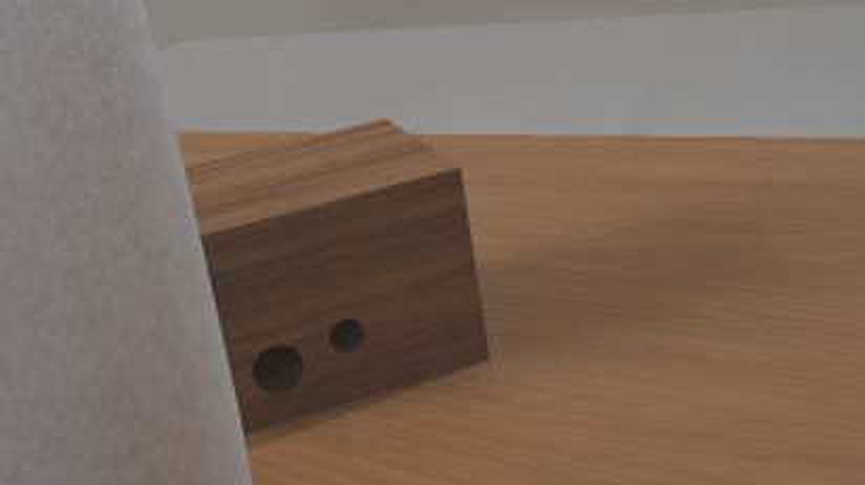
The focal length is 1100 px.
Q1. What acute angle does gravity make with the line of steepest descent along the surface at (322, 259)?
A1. 0°.

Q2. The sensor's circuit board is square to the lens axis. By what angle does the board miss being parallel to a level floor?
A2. 69°.

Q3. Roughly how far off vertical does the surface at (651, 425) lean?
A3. 90°.

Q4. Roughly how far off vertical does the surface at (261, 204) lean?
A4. 90°.

